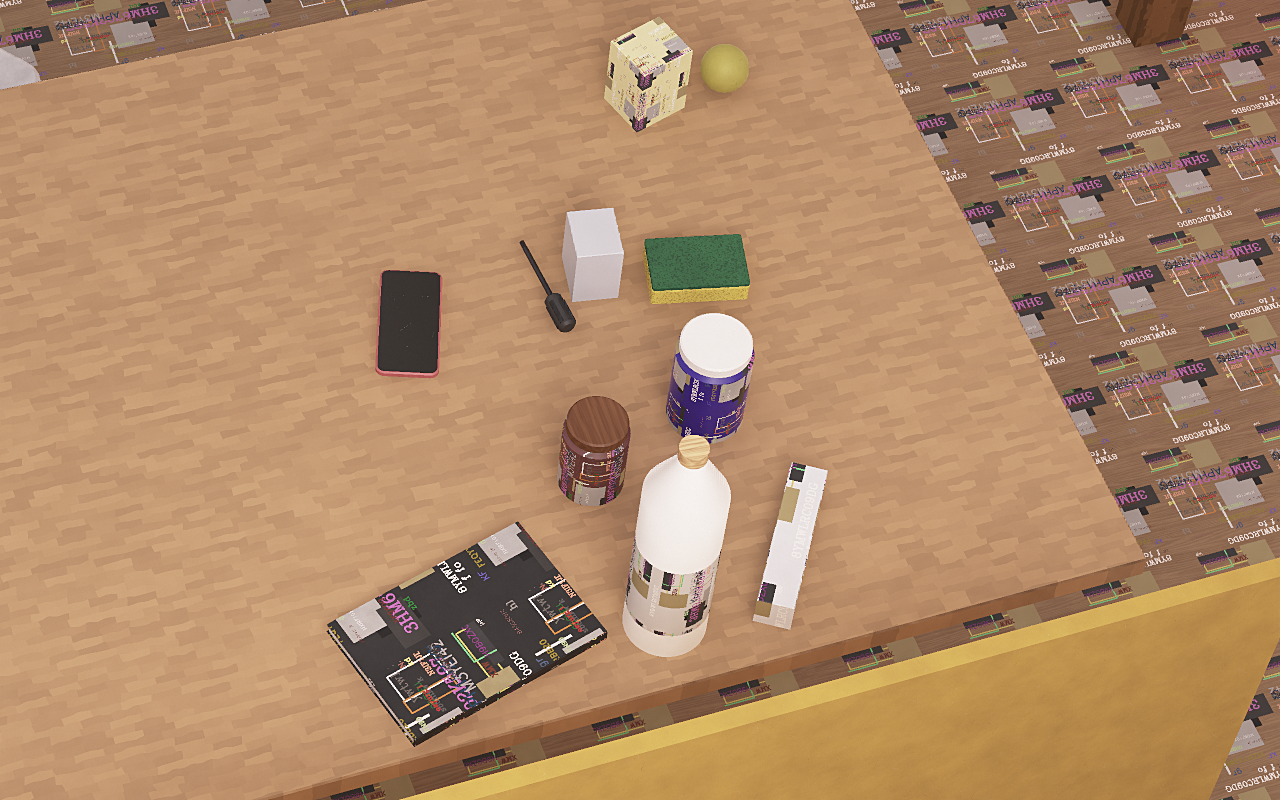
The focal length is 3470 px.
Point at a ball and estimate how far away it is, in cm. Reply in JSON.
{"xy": [724, 68], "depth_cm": 399.3}
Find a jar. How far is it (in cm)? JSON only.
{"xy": [594, 451], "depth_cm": 359.2}
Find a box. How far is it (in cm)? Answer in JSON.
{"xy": [648, 74], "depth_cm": 391.3}
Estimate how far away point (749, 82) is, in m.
4.050
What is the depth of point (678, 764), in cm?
321.3
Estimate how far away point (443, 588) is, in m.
3.581
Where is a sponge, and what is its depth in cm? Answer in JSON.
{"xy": [696, 269], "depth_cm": 383.9}
